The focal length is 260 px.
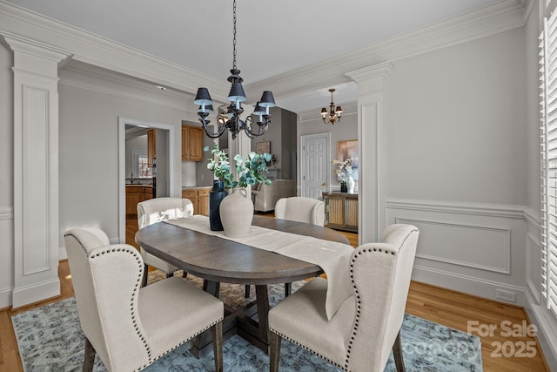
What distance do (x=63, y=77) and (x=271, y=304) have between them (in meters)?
3.93

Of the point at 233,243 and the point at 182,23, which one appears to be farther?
the point at 182,23

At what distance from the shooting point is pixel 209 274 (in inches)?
49.1

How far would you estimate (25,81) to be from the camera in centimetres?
232

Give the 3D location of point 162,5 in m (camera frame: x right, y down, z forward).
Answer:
(-1.00, -1.56, 2.24)

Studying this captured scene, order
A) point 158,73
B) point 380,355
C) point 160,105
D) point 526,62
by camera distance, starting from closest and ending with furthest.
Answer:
point 380,355
point 526,62
point 158,73
point 160,105

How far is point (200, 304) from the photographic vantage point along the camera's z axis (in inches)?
54.7

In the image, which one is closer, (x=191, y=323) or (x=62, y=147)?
(x=191, y=323)

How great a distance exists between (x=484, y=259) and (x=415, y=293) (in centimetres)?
70

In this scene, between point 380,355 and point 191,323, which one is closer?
point 380,355

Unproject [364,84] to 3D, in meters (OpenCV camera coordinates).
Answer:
(0.99, -1.18, 3.00)

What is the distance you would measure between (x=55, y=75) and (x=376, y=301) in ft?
10.8

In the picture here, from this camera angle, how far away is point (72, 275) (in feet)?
3.98

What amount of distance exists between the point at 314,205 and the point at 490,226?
1625 mm

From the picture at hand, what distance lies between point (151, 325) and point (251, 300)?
4.27 ft

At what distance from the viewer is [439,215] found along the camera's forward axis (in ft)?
8.75

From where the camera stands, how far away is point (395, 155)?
2.91 meters

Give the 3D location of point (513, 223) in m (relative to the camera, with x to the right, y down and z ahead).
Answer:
(2.09, 0.33, 2.29)

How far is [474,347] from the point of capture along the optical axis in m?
1.75

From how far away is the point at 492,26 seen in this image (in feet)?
7.64

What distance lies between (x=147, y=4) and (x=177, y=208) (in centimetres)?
189

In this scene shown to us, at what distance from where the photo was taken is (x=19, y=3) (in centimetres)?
221

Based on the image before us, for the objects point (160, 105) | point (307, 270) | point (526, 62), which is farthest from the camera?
point (160, 105)
